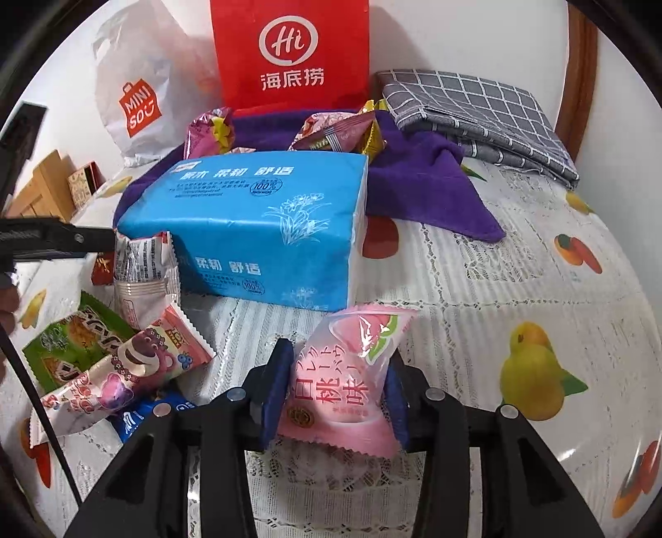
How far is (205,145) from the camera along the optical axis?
0.768ft

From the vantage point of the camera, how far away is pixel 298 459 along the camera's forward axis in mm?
90

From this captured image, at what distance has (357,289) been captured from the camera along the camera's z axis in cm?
15.1

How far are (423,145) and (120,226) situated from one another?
290mm

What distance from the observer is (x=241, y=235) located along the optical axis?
0.359ft

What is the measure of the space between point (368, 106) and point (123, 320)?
26.7 cm

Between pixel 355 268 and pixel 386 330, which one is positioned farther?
pixel 355 268

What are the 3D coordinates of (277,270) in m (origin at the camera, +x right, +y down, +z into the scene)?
(-0.029, -0.006, 0.121)

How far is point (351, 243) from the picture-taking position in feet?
0.34

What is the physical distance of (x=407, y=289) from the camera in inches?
5.91

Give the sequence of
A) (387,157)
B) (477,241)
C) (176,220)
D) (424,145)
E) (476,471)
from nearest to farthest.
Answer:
(476,471), (176,220), (477,241), (424,145), (387,157)

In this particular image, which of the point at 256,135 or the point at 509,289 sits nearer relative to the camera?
the point at 509,289

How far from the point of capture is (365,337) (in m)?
0.10

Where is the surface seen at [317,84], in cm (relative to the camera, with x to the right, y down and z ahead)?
(-2.7, -28.3, 28.5)

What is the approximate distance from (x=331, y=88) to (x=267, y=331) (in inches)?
13.53

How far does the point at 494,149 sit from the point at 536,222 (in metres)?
0.13

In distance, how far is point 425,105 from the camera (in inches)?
9.59

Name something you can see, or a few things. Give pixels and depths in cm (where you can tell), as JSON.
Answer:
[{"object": "green packet", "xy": [70, 344]}, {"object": "folded grey checked cloth", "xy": [479, 116], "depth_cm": 27.3}, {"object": "blue tissue pack", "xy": [257, 228], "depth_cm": 10.6}, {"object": "red paper bag", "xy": [290, 54]}, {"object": "pink bear packet", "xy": [137, 364], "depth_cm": 8.7}, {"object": "pink peach-flavour packet", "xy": [351, 373], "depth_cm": 9.5}]
